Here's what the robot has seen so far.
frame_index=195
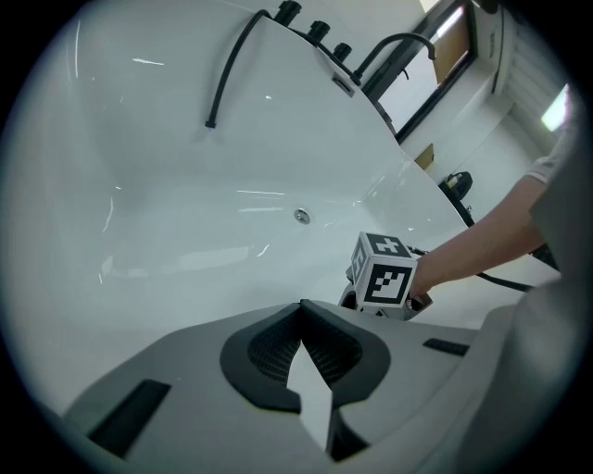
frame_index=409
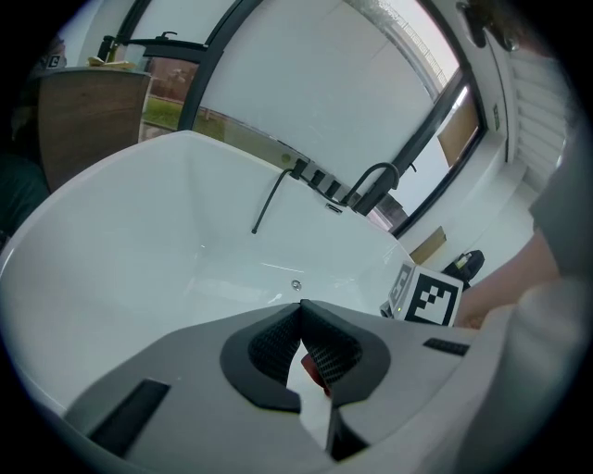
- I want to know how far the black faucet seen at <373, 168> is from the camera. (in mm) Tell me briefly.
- Its depth is about 533mm.
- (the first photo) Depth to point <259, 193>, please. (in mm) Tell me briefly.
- That's 427mm.
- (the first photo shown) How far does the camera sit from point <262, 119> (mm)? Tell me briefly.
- The depth is 276mm.
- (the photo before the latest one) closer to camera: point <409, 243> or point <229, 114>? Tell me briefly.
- Point <229, 114> is closer to the camera.
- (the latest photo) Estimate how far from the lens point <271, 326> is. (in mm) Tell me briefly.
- Estimated at 72mm.
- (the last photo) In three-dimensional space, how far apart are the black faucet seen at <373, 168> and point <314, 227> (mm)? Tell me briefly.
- Close to 388mm.
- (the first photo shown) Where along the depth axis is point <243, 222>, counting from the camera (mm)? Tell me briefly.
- Roughly 347mm from the viewpoint.
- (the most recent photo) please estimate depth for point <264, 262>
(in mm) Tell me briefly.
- About 709mm from the camera.
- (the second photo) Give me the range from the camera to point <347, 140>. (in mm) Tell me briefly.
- Depth: 849mm.
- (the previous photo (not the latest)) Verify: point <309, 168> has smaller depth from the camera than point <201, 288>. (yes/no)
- no
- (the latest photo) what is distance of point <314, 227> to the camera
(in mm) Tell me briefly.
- Roughly 680mm from the viewpoint.
